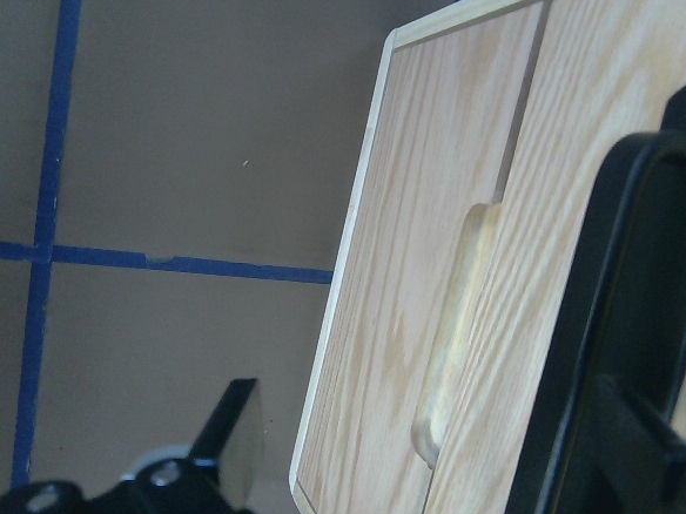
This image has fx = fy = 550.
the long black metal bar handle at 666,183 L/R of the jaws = right
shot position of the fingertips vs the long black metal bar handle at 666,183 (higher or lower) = lower
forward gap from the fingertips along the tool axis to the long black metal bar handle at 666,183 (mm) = 6
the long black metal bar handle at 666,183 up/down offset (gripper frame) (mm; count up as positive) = 60
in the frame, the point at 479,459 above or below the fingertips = below
